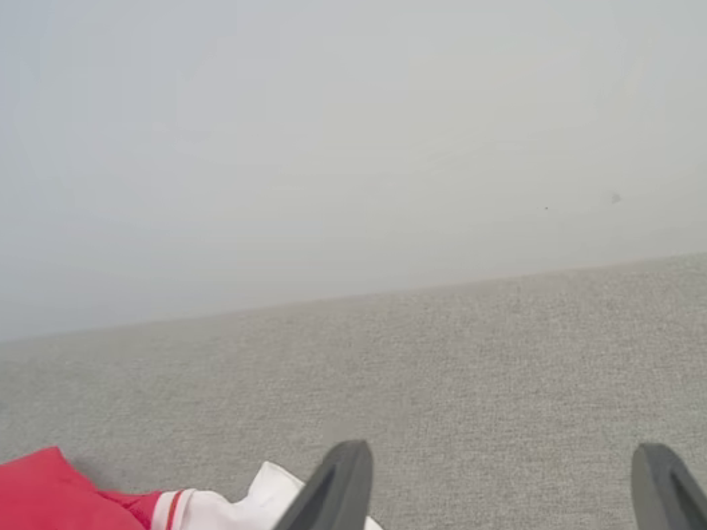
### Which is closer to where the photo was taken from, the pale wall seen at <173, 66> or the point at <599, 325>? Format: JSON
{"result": "point at <599, 325>"}

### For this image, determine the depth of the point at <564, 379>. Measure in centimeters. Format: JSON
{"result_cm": 32.9}

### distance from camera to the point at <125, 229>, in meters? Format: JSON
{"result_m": 0.705}

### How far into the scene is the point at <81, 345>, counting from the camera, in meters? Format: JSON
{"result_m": 0.525}

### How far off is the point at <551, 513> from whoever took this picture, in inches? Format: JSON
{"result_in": 10.2}

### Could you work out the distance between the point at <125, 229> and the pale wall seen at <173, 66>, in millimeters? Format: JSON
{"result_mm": 171}

